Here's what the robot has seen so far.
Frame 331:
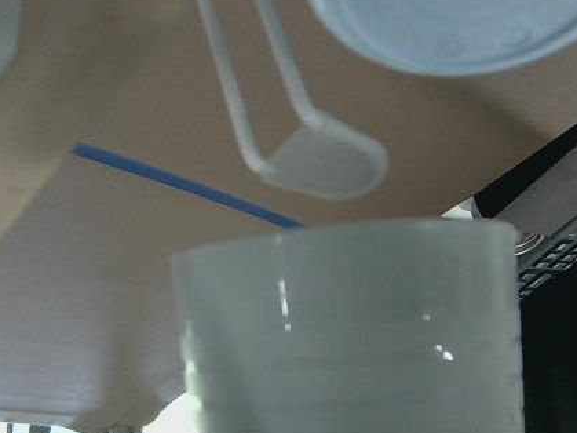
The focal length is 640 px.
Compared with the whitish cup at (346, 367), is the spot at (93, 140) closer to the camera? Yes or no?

No

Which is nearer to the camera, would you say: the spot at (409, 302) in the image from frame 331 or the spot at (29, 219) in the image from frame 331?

The spot at (409, 302) in the image from frame 331

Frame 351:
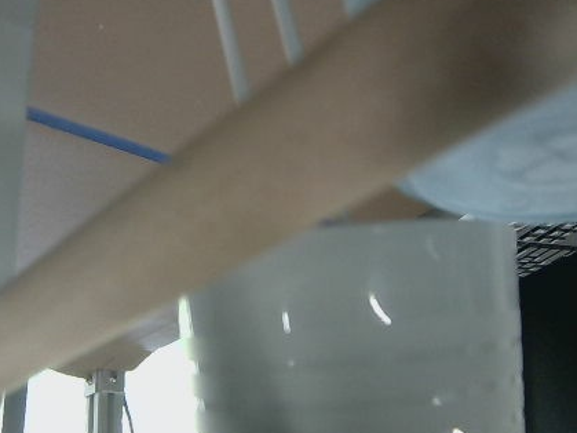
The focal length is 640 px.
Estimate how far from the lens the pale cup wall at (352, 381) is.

Approx. 95mm

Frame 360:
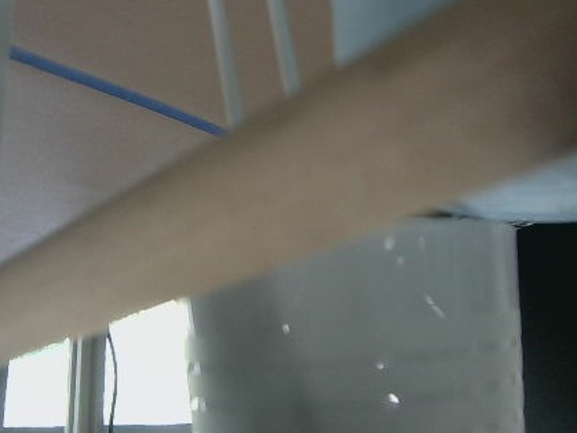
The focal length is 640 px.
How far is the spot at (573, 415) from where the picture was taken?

Approx. 445mm

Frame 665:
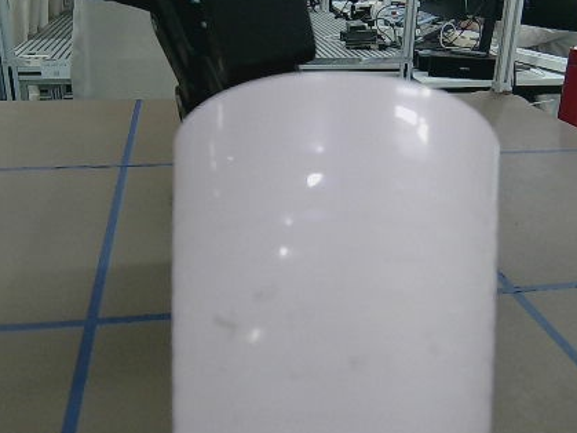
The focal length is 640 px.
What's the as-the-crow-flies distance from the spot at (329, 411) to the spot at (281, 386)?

Approx. 11mm

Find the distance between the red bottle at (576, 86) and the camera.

Approx. 1248mm

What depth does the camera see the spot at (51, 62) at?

Approx. 1854mm

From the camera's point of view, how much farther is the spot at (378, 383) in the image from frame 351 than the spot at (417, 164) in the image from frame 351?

Approx. 35mm

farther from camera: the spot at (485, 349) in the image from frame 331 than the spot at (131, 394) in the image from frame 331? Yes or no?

No

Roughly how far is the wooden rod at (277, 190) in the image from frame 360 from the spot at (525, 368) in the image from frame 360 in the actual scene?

Approx. 479mm

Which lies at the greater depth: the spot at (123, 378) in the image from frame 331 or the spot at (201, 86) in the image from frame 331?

The spot at (123, 378) in the image from frame 331

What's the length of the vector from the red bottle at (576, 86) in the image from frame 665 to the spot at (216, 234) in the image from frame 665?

Approx. 1282mm

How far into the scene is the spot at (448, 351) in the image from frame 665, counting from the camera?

Approx. 137mm

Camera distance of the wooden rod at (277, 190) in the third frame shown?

Approx. 58mm

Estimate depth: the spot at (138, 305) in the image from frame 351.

Approx. 70mm

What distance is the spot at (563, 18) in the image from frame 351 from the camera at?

Approx. 54mm

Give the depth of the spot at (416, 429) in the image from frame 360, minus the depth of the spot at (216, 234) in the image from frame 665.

-72mm

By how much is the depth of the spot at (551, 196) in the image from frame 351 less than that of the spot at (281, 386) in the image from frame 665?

31mm

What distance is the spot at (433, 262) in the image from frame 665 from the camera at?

Approx. 137mm

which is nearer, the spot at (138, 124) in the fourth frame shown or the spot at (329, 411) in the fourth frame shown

The spot at (329, 411) in the fourth frame shown

